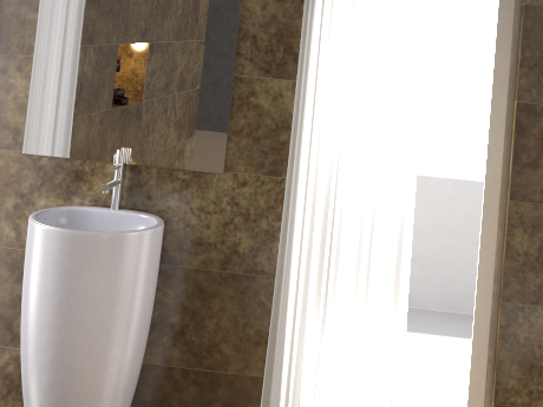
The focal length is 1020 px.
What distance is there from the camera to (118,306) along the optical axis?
3645 millimetres

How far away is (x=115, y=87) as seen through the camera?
3.92 meters

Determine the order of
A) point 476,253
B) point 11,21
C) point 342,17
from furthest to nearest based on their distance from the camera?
1. point 476,253
2. point 11,21
3. point 342,17

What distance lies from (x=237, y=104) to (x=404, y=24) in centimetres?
69

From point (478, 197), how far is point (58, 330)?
3.35 m

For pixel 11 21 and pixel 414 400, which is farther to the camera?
pixel 414 400

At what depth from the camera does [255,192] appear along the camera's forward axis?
154 inches

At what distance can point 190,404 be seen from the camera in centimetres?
406

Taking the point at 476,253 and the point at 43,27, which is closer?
the point at 43,27

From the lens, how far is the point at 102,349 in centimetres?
366

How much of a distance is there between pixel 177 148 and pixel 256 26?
53 centimetres

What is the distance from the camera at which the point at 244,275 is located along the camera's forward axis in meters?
3.95

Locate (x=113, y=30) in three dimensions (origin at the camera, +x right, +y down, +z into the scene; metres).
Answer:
(-0.60, -0.64, 3.88)

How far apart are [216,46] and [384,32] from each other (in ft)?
2.06

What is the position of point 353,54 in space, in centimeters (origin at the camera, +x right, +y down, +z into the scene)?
(29, -53, 372)

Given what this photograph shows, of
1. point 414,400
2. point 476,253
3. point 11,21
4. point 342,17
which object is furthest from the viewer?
point 476,253

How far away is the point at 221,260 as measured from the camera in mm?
3960

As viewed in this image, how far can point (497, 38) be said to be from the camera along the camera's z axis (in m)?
3.76

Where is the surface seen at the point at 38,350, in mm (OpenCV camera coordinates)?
(-756, 456, 3681)

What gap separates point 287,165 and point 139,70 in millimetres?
659

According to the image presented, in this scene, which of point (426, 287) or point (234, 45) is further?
point (426, 287)

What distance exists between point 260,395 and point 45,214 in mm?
1016

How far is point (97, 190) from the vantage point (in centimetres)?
400
